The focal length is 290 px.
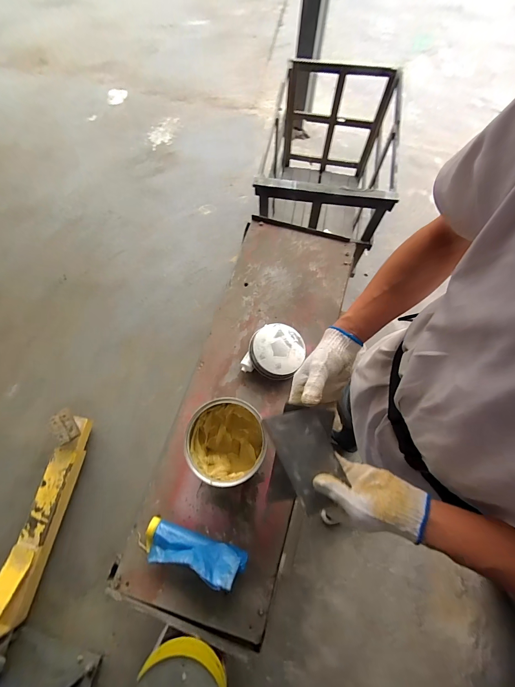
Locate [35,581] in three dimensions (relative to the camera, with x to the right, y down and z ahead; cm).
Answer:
(-82.7, 88.7, 109.7)

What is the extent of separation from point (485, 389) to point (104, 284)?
5.519 ft

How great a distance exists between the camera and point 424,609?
1.082 meters

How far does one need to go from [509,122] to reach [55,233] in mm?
1980

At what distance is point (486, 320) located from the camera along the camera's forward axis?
26.4cm

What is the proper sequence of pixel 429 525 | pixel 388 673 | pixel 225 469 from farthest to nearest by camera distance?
pixel 388 673 → pixel 225 469 → pixel 429 525

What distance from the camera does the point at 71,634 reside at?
110.8 centimetres

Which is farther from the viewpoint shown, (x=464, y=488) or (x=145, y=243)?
(x=145, y=243)

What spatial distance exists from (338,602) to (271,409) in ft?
3.163

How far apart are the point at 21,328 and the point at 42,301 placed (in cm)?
17.0

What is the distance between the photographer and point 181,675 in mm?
816

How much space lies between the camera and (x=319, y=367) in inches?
16.43

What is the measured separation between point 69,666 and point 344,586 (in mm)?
1041

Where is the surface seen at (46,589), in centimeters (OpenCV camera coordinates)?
(-80.1, 93.4, 112.0)

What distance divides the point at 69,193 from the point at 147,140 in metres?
0.572

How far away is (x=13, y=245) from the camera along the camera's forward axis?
1.598 meters

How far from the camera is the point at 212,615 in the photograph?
0.572m

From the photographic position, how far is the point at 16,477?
1.292 m

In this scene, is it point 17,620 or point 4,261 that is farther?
point 4,261

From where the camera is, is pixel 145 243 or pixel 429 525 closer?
pixel 429 525

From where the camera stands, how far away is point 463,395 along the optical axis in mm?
301

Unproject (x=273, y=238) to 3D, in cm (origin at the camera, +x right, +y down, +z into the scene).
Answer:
(4.8, -30.7, 86.4)

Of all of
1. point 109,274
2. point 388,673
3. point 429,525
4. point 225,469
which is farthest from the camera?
point 109,274
